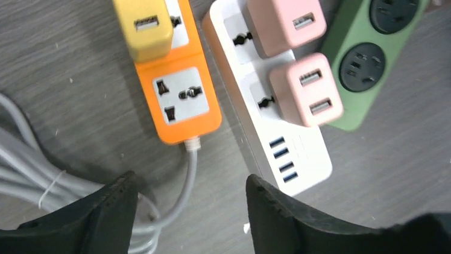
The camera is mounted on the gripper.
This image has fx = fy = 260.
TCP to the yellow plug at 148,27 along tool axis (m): 0.05
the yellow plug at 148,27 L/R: left
